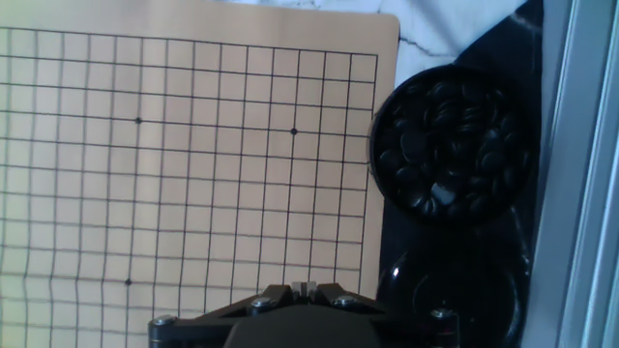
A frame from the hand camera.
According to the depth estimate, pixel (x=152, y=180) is 38 cm from the camera.
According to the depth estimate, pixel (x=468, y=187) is 35 cm from the camera.
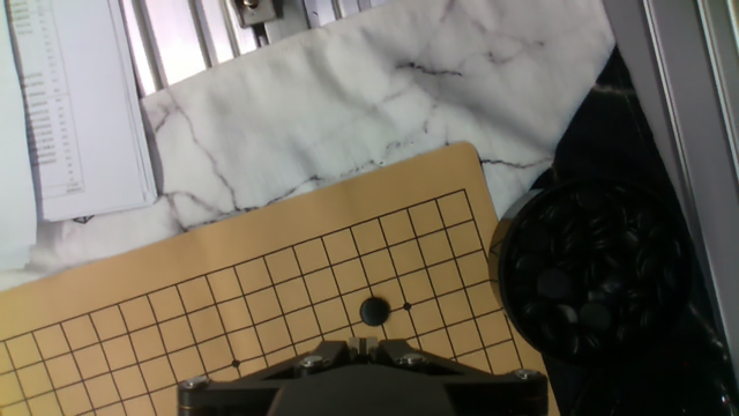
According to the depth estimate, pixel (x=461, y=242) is 39 cm from the camera.
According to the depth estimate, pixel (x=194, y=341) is 39 cm from the camera.
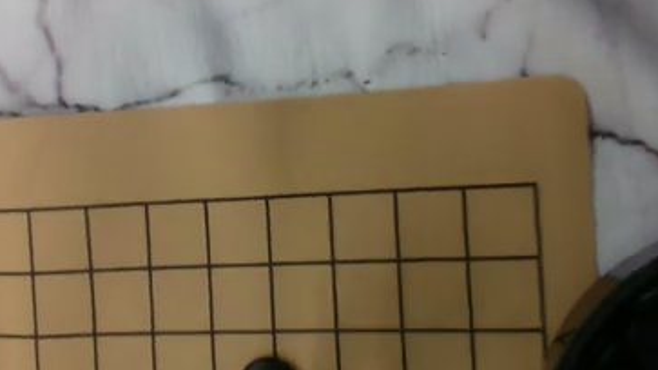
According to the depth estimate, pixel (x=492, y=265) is 29 cm from the camera.
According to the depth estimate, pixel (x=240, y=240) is 30 cm from the camera.
